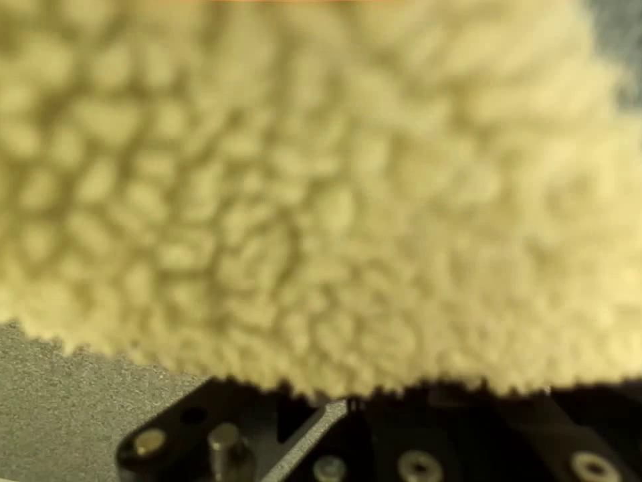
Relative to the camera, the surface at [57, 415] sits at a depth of 1969 millimetres.
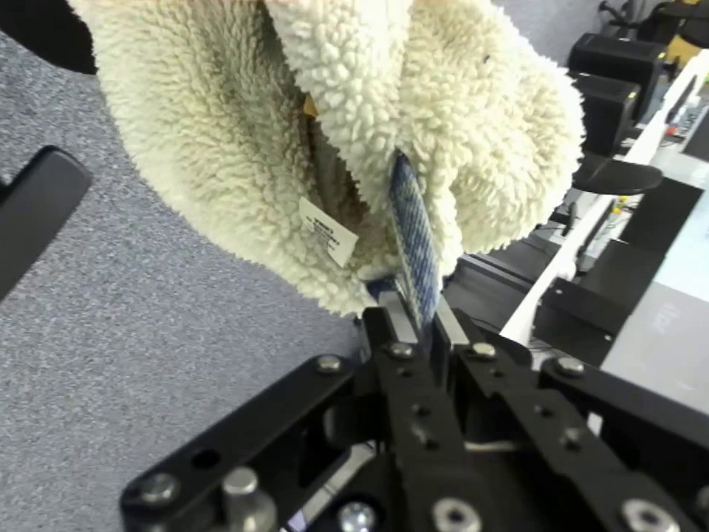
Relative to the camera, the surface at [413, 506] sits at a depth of 73 millimetres.
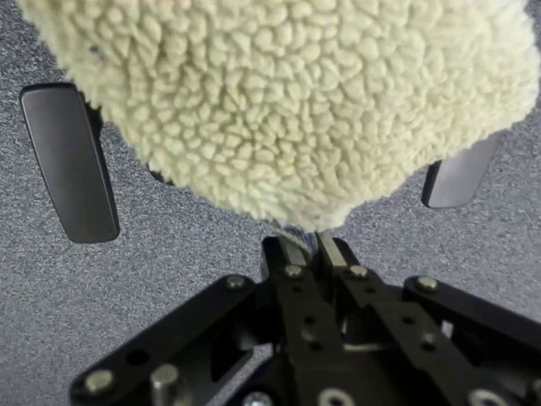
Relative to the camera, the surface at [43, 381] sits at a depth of 2064 millimetres.
